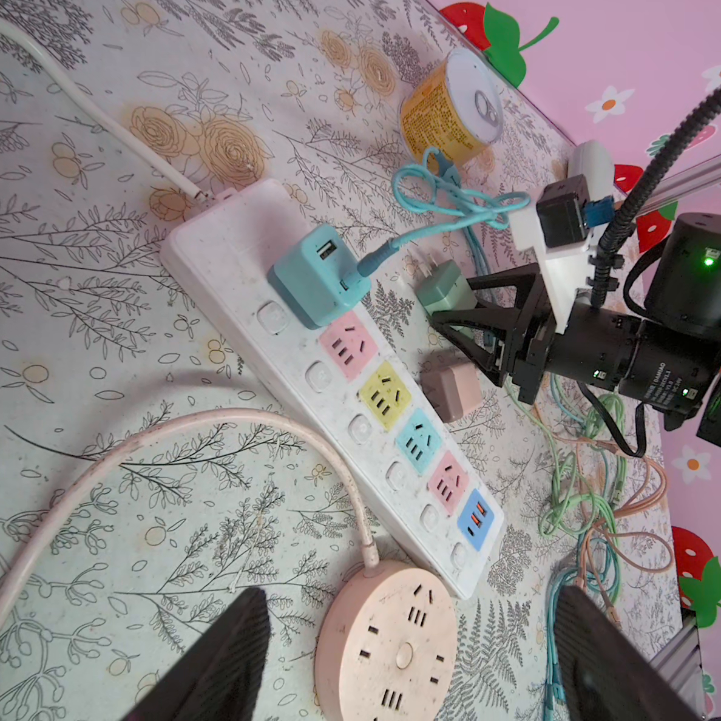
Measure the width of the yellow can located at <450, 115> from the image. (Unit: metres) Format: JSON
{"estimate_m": 0.099}
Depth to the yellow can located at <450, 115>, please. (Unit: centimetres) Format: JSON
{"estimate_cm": 33.2}
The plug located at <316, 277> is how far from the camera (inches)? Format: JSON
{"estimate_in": 8.1}
